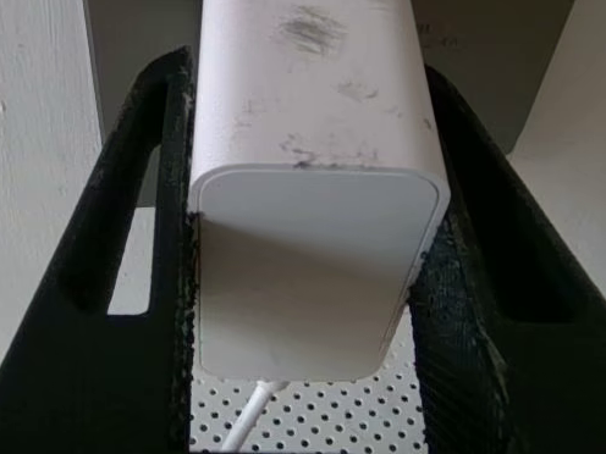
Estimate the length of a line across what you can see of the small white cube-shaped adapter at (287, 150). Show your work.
Real size ~ 2.8 cm
Edge pixels: (192, 150), (440, 150)
Apparent size = 440 - 192 = 248 px
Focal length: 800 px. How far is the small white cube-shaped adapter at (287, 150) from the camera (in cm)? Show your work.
Depth = focal length * real size / apparent size = 800 * 2.8 / 248 = 9.0 cm
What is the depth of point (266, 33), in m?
0.098
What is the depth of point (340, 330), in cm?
10.9
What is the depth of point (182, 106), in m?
0.111
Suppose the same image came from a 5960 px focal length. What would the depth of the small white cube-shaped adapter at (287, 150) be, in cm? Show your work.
Depth = focal length * real size / apparent size = 5960 * 2.8 / 248 = 67.3 cm
